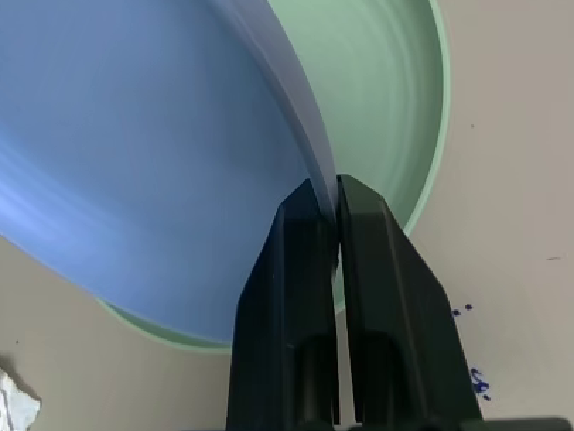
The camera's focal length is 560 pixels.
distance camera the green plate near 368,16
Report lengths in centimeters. 21.8
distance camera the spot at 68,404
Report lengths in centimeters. 28.7
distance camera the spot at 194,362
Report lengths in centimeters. 26.2
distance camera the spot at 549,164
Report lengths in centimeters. 20.4
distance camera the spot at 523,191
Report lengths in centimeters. 20.9
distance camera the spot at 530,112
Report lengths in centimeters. 20.4
